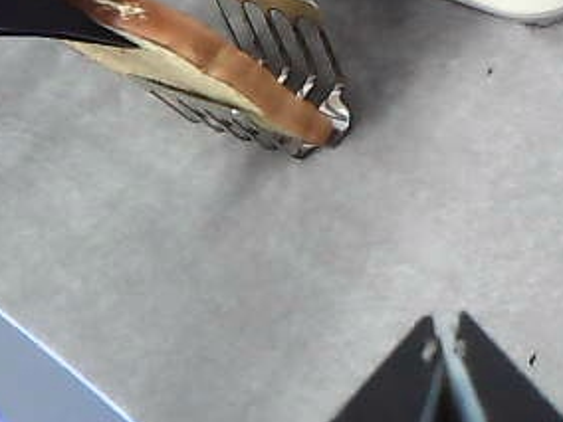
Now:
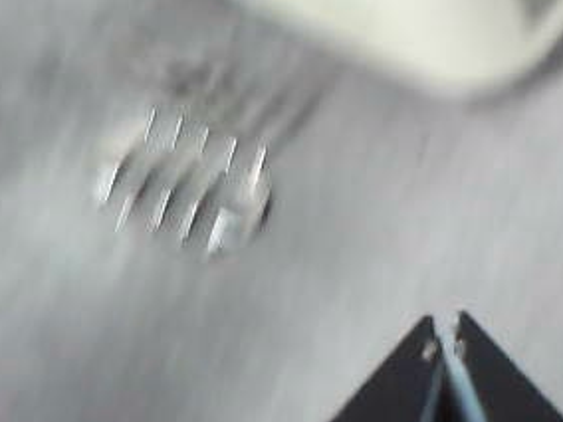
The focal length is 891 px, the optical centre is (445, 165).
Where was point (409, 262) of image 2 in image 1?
[479, 166]
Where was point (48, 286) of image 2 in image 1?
[150, 192]
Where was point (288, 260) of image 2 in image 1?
[369, 166]
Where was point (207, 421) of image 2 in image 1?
[301, 301]
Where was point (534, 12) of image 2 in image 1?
out of view
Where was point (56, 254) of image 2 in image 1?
[156, 166]
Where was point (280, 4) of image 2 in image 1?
out of view
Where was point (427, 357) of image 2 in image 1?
on the gripper
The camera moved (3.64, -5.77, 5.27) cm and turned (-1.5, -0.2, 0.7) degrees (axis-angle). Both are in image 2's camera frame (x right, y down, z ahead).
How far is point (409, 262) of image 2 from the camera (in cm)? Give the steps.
Match in image 1: (479, 166)
Lens distortion: small
Corrected for the turn = (479, 166) rotated by (1.5, 0.2, -0.7) degrees = (482, 142)
Parallax in y = 142 - 262 = -120 px
Pixels from centre = 142 - 165 = -23 px
Depth = (focal length * move down - pixels from centre * move ahead) / parallax = (891 * (-5.77) - (-23) * 5.27) / (-120) = (-5141.07 - (-121.21)) / (-120) = -5019.86 / (-120) = 41.8 cm
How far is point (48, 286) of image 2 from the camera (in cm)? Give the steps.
Match in image 1: (150, 192)
Lens distortion: small
Corrected for the turn = (150, 192) rotated by (1.5, 0.2, -0.7) degrees = (154, 172)
Parallax in y = 172 - 286 = -114 px
Pixels from centre = 172 - 165 = 7 px
Depth = (focal length * move down - pixels from centre * move ahead) / parallax = (891 * (-5.77) - 7 * 5.27) / (-114) = (-5141.07 - 36.89) / (-114) = -5177.96 / (-114) = 45.4 cm
